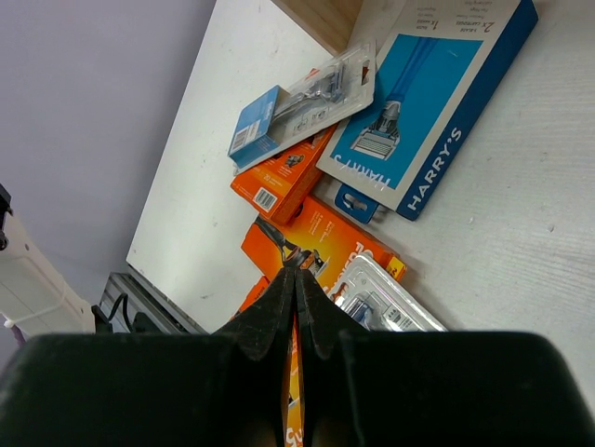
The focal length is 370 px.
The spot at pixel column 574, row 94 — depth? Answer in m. about 0.26 m
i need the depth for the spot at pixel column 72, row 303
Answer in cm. about 42 cm
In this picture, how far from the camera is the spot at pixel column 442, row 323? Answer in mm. about 280 mm
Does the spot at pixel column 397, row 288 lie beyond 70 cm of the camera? nope
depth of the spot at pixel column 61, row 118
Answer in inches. about 26 in
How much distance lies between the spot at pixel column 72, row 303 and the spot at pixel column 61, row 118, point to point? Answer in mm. about 407 mm
